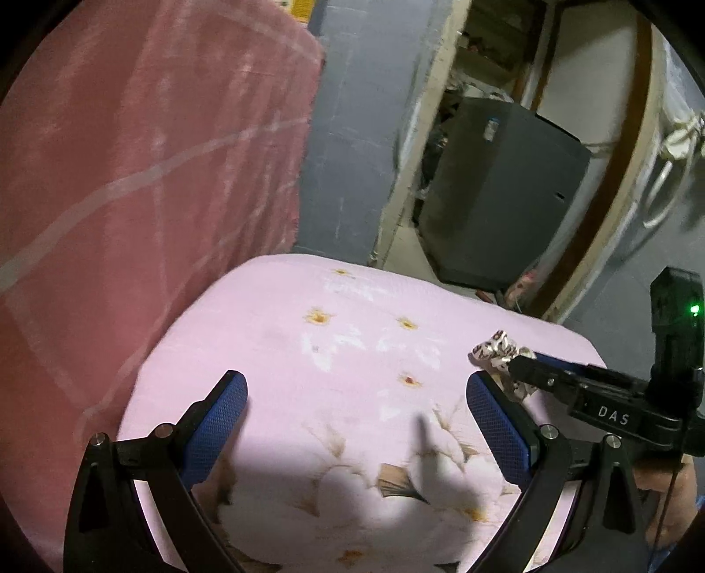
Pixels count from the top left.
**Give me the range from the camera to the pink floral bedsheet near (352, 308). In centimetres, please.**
~19.5 cm

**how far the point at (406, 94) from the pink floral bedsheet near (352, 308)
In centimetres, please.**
~48.8 cm

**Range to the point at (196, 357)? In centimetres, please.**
~13.9 cm

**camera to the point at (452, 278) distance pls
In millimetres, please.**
~1178 mm

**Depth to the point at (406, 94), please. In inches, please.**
~16.7 in

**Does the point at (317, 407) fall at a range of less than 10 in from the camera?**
Yes

